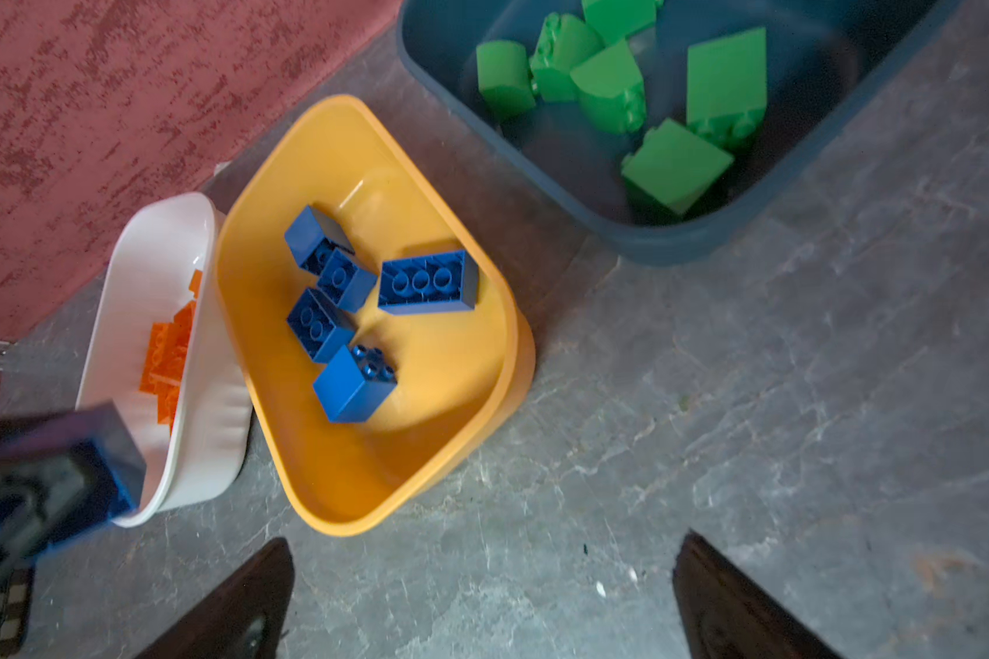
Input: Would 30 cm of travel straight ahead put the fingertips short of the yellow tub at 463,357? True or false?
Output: false
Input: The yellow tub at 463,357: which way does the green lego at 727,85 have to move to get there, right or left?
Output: left
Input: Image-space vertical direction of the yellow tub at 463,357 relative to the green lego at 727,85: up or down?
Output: down
